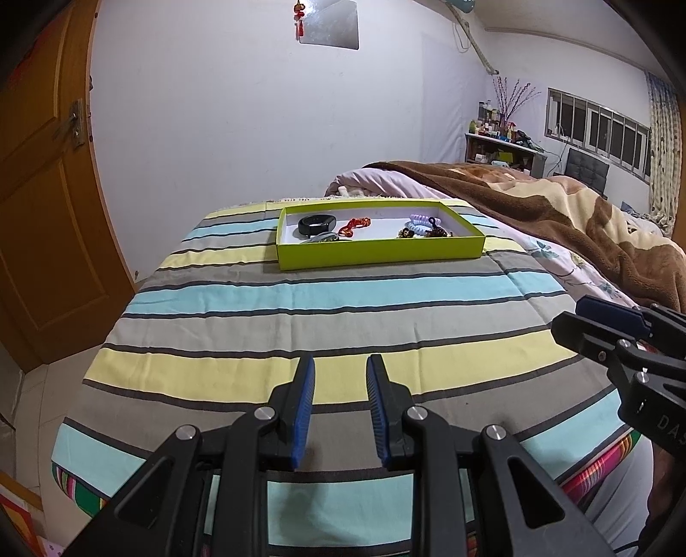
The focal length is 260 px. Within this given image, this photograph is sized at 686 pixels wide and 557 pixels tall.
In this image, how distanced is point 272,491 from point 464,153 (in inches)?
106.83

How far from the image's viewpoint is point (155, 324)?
0.233m

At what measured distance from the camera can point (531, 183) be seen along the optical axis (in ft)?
2.272

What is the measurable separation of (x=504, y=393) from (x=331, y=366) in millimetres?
142

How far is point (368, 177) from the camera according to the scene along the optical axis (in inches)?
29.47

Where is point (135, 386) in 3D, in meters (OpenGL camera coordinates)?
(-0.177, -0.080, -0.168)

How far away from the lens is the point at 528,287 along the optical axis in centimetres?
27.5

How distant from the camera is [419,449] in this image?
62 mm

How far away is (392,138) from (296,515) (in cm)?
191.0

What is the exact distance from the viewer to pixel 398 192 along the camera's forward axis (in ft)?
2.260

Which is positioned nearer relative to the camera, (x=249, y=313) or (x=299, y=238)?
(x=249, y=313)

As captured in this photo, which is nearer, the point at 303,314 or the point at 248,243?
the point at 303,314

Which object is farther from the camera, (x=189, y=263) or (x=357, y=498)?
(x=189, y=263)

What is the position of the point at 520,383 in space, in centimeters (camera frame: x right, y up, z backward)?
(15.1, -7.4, -17.2)

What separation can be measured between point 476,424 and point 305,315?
17.5 cm

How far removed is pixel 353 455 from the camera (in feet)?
0.460

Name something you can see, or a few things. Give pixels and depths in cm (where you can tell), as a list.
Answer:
- lilac spiral hair tie [420, 223]
- striped bedspread [326, 317]: 24.5 cm
- cluttered shelf [502, 146]: 184.3 cm
- black band [313, 224]
- window [600, 133]
- lime-green tray [382, 252]: 30.9 cm

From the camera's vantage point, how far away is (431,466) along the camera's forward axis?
0.052 m
